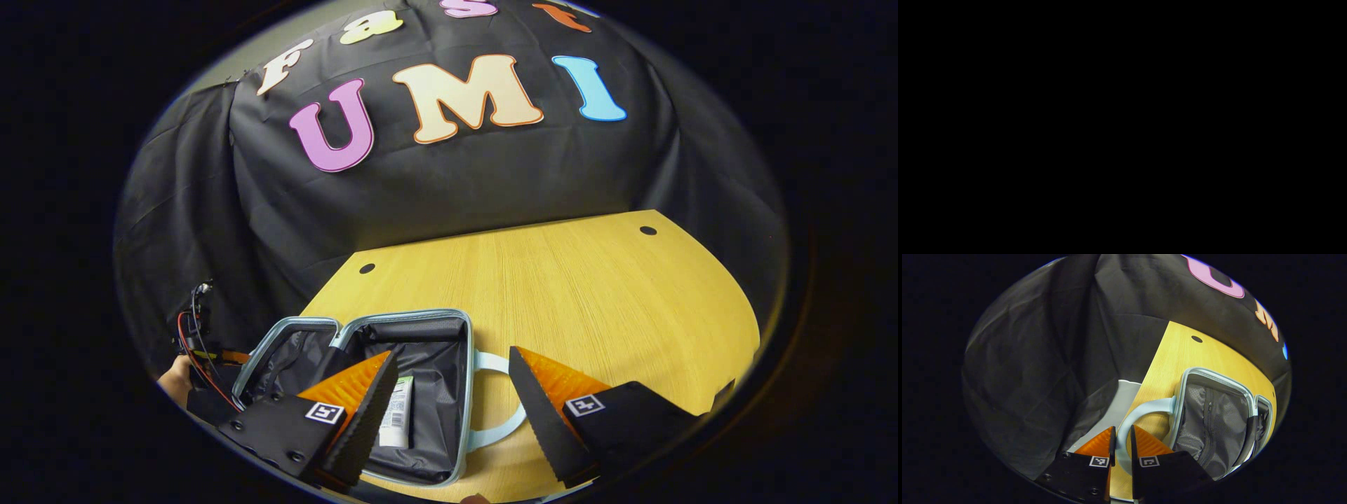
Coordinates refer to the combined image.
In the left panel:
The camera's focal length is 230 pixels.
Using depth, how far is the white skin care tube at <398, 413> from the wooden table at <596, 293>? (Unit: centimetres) 42.7cm
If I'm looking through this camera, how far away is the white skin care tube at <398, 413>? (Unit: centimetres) 23.6cm
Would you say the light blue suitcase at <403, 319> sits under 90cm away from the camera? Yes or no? yes
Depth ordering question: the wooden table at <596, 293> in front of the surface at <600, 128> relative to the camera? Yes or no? yes
